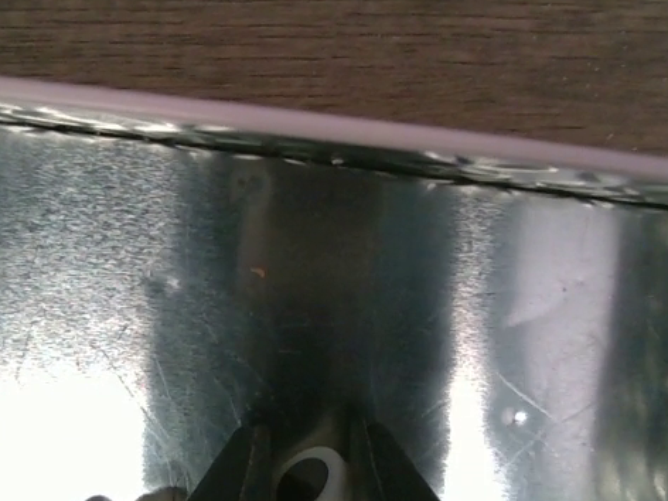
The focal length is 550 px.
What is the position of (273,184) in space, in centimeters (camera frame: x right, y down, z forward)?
(-1.0, -1.1, 9.2)

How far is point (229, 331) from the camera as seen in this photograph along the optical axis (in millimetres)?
94

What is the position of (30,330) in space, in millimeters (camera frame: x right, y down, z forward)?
(-52, 14, 91)

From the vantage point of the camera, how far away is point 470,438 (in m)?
0.099

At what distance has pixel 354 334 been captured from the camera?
9.6 cm

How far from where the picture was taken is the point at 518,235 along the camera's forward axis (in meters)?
0.096

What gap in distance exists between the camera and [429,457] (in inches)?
3.91

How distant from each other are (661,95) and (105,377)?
10.9cm

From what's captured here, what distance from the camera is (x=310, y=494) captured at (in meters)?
0.090

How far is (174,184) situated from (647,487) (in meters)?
0.101

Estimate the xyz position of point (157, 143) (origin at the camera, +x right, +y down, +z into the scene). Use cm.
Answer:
(-2.9, -1.7, 8.9)

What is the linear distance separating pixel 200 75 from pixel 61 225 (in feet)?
0.113

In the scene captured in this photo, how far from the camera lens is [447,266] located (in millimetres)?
96

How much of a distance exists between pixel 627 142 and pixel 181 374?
8.8 centimetres

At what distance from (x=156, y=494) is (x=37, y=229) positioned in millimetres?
51

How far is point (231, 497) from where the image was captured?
6.7 centimetres

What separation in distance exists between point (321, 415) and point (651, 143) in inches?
2.97

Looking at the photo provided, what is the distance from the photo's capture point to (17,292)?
90 mm
